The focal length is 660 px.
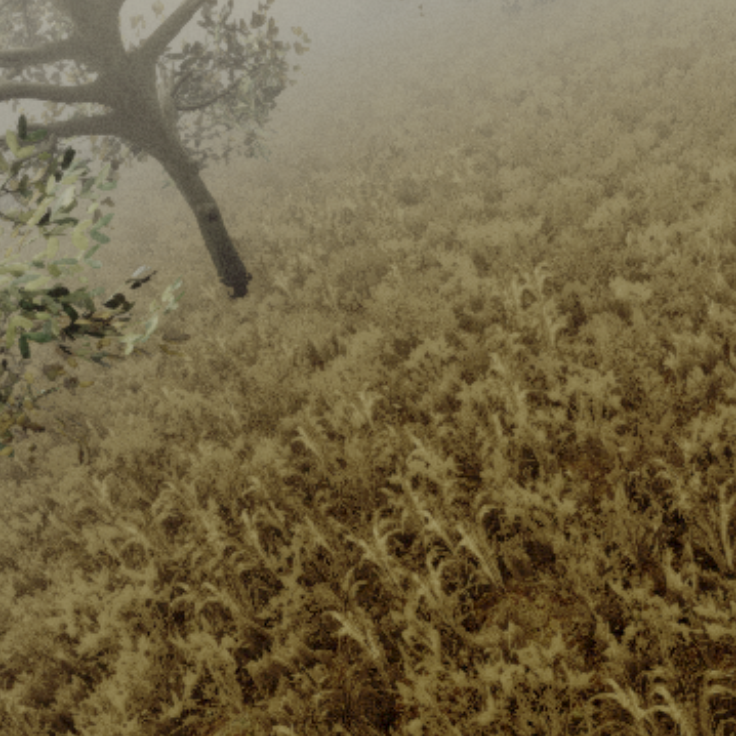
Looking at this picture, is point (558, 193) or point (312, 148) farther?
point (312, 148)

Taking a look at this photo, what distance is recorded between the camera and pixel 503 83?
13.6m

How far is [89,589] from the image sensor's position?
5733 mm

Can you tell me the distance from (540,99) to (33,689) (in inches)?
479

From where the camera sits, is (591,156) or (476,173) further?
(476,173)

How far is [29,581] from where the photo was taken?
22.3 ft

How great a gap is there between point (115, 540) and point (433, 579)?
341 cm

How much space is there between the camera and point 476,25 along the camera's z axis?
24751 millimetres

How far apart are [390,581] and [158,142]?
7.33m

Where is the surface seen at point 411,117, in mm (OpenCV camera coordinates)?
(1096, -6316, 15736)

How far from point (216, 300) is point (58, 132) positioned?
124 inches

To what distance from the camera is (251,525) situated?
5.33 meters

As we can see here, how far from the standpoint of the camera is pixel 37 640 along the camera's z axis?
18.2 ft

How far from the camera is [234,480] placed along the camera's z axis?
603 cm

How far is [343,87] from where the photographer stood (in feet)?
79.0

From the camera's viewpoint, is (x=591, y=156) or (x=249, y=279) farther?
(x=249, y=279)

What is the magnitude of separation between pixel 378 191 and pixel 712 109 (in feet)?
17.1

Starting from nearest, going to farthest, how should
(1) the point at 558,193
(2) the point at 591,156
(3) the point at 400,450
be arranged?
(3) the point at 400,450 < (1) the point at 558,193 < (2) the point at 591,156

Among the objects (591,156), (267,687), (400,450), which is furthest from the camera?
(591,156)

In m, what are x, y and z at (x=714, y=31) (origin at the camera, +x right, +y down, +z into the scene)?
(6.79, -6.57, 11.39)

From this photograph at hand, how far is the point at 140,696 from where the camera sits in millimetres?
4672

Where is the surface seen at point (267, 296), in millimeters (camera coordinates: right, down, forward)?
(-1381, -1067, 9440)

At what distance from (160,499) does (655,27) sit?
14686 mm
